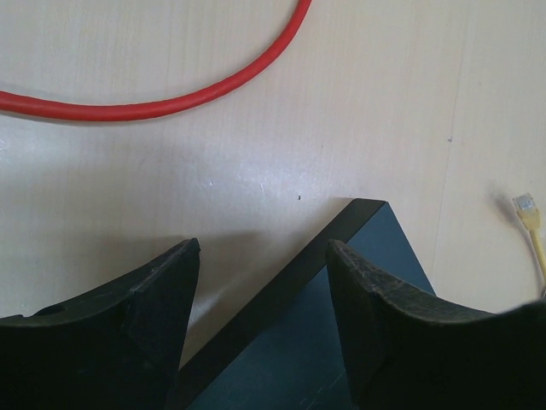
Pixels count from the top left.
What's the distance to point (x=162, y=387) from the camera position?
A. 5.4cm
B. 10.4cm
B.
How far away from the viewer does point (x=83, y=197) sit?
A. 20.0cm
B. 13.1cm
B.
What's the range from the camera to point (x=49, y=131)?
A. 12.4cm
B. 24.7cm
A.
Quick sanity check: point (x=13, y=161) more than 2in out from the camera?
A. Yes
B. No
A.
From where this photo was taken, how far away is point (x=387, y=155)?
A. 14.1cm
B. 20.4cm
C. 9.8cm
B.
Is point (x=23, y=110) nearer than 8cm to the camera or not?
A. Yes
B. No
B.
